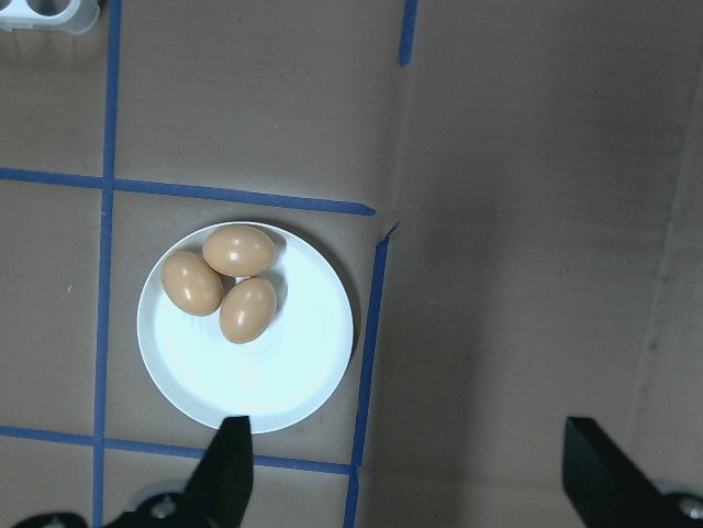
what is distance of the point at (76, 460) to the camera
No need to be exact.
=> 19 inches.
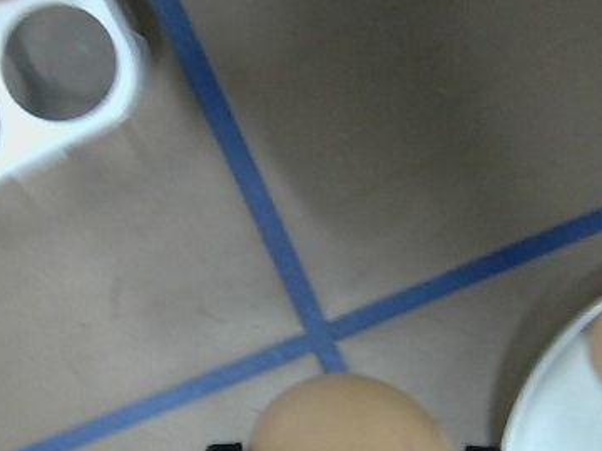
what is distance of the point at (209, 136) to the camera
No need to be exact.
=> 12 inches.
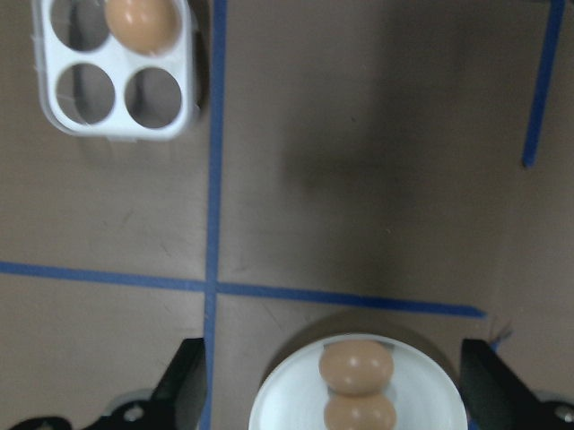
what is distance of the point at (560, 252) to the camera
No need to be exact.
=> 13 inches.
